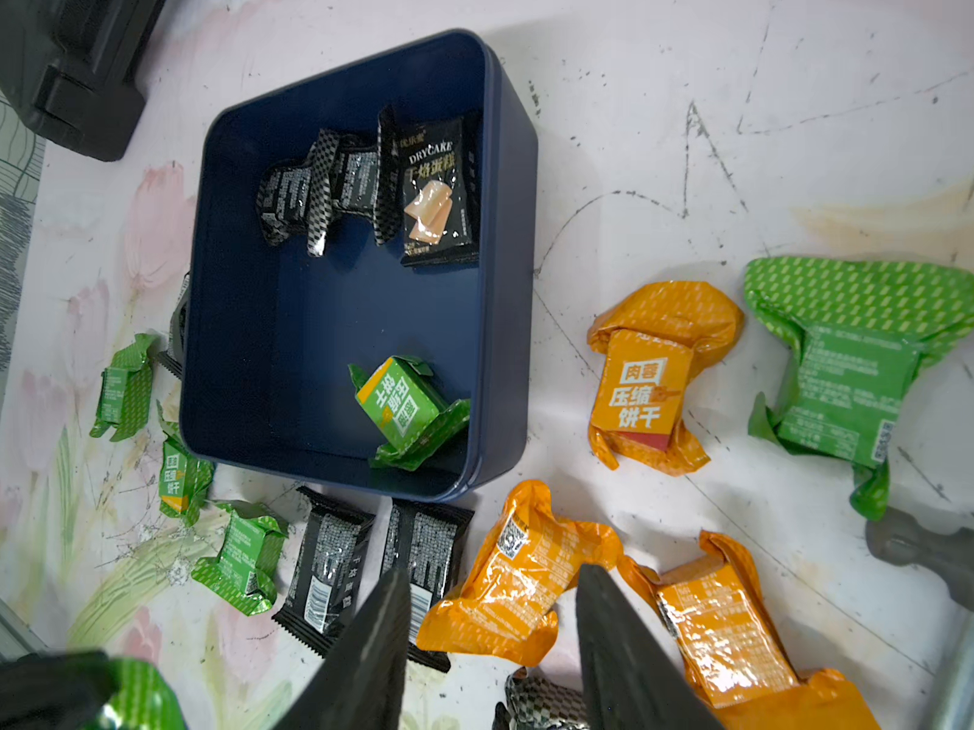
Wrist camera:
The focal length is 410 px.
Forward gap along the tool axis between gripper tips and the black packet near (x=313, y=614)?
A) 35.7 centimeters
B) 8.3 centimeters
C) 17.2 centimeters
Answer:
B)
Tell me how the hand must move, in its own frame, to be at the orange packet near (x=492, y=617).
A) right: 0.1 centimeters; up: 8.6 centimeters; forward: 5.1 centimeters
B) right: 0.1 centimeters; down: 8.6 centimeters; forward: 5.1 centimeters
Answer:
B)
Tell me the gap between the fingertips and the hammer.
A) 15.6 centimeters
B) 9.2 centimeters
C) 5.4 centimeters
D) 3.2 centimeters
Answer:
A)
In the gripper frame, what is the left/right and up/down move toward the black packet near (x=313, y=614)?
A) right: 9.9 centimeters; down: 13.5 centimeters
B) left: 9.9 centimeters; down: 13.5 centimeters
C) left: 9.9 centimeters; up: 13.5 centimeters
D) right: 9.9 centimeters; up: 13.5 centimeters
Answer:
B)
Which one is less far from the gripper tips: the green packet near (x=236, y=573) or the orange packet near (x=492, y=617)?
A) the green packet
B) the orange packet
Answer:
B)
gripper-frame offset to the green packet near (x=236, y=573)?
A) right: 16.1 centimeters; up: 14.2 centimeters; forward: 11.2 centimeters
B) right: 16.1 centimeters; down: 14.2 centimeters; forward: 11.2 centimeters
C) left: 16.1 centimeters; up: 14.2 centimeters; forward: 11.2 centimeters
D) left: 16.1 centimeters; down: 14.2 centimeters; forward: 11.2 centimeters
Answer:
D)
